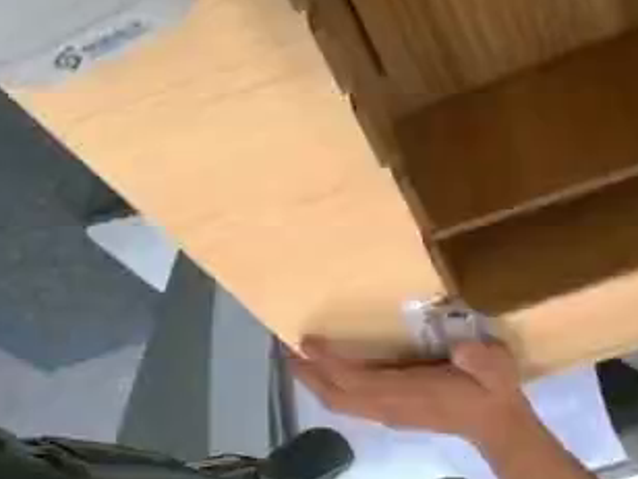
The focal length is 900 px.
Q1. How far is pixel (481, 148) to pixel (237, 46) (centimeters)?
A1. approx 12.9 centimeters

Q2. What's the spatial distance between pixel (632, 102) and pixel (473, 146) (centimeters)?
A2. My estimate is 5.0 centimeters.

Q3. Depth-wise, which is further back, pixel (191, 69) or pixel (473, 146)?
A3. Probably pixel (191, 69).

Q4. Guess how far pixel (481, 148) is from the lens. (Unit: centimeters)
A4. Estimated at 27.8 centimeters.

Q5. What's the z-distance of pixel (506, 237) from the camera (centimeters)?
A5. Depth: 28.7 centimeters.

